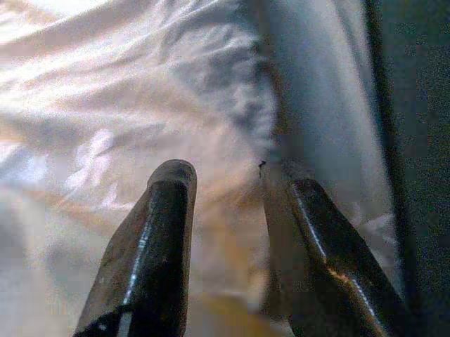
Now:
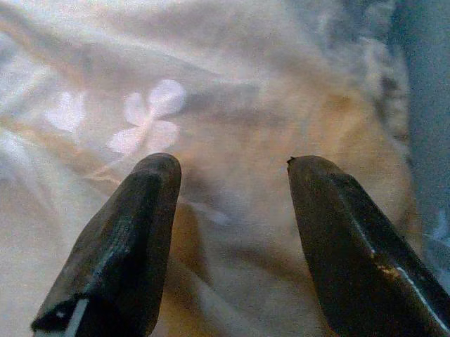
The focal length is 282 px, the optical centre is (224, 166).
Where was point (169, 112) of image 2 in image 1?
[103, 150]
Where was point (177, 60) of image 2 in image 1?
[109, 119]
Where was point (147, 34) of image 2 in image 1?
[88, 107]
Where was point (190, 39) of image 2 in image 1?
[117, 104]
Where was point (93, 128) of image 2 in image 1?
[53, 174]
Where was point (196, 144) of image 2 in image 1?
[124, 168]
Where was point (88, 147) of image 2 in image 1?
[49, 187]
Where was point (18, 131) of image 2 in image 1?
out of view
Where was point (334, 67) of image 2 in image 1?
[212, 102]
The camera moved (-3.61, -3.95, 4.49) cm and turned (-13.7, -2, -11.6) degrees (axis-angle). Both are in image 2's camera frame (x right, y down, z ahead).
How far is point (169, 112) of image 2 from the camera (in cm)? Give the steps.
Match in image 1: (103, 150)
Lens distortion: small
With the camera's turn undone = (103, 150) rotated by (13.7, 2, 11.6) degrees = (121, 57)
Disparity in y = 57 - 112 = -55 px
Pixels from centre = 57 - 166 = -109 px
Depth = (focal length · move down - pixels from centre · move ahead) / disparity = (282 · (-3.95) - (-109) · 4.49) / (-55) = (-1113.9 - (-489.41)) / (-55) = -624.49 / (-55) = 11.4 cm
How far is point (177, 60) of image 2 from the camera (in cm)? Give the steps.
Match in image 1: (109, 119)
Lens distortion: small
With the camera's turn undone = (109, 119) rotated by (13.7, 2, 11.6) degrees = (131, 23)
Disparity in x = 131 - 177 = -46 px
Pixels from centre = 131 - 224 = -93 px
Depth = (focal length · move right - pixels from centre · move ahead) / disparity = (282 · (-3.61) - (-93) · 4.49) / (-46) = (-1018.02 - (-417.57)) / (-46) = -600.45 / (-46) = 13.1 cm
